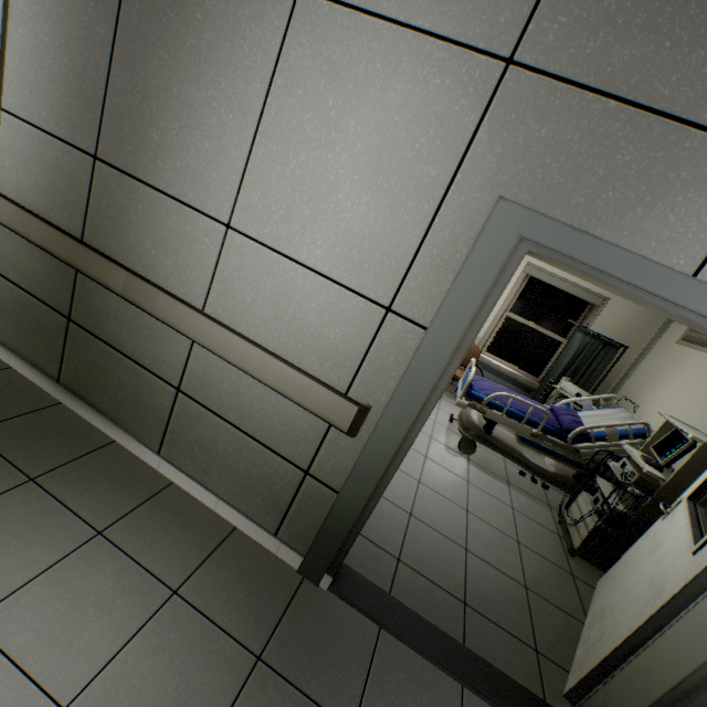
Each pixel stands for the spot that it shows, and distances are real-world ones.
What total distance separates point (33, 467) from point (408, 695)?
230cm

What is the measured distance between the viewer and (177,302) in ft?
6.23

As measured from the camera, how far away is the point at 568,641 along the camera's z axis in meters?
2.44

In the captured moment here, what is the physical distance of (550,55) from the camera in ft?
4.07

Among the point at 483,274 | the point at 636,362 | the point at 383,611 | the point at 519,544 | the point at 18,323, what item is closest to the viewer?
the point at 483,274

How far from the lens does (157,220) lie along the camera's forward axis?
190 centimetres

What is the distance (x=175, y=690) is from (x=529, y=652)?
6.81ft

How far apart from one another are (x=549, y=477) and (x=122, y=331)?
14.3 feet

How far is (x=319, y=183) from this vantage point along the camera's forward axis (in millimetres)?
1586

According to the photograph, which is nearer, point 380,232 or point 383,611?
point 380,232

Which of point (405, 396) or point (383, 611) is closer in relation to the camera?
point (405, 396)

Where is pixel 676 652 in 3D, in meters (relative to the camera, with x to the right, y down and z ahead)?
(1.46, 1.35, 1.60)

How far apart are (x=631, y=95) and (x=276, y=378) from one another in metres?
1.77

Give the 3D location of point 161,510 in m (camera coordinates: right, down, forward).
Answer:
(-1.11, 0.91, 2.04)

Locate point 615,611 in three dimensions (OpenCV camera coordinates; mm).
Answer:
(1658, 1630, 2234)

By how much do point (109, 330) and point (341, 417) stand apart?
1.58 metres

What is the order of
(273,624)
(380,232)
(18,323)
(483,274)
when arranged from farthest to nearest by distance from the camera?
(18,323)
(273,624)
(380,232)
(483,274)

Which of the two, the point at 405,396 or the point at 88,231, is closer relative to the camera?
the point at 405,396

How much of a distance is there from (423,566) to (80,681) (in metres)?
1.93

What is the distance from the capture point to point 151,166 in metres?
1.84

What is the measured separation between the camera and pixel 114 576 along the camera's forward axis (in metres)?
1.66

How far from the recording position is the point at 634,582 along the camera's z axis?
231 centimetres

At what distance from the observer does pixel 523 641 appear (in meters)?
2.29
